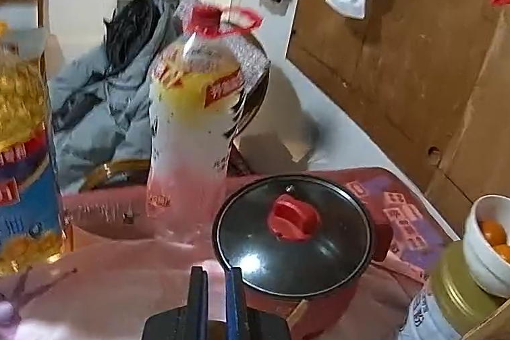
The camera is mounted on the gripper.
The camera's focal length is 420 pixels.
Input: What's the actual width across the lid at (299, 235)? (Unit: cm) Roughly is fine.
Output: The lid at (299, 235): about 17cm.
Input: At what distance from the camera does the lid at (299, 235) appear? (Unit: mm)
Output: It's roughly 404mm from the lens.
